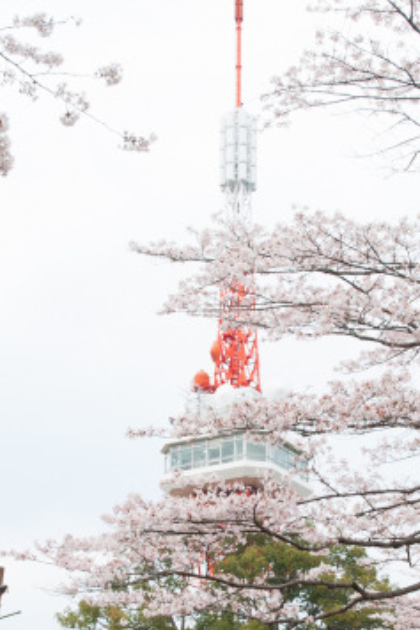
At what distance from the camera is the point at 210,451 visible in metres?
54.9

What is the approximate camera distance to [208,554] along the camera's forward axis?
33.3 ft

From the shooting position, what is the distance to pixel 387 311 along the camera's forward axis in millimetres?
9643

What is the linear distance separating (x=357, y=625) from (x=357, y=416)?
72.6 ft

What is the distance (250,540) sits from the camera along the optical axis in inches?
432

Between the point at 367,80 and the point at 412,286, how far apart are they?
2.06m

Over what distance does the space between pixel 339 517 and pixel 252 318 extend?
6.95ft

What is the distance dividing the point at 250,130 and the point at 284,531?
51.9 m

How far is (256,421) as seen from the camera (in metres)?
9.76

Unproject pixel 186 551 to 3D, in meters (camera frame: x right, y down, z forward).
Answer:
(-0.23, 2.28, 10.27)

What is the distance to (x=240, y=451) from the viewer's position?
53466 millimetres

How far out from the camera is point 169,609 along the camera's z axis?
1386 centimetres

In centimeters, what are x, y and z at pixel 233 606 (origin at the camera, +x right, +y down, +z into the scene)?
(23, 305, 1108)

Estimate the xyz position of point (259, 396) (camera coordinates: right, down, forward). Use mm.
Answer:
(461, 759, 9982)

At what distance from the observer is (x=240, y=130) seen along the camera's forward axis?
60.0 metres

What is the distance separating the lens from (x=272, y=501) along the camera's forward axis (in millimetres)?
9638

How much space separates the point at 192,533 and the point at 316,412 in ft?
5.14
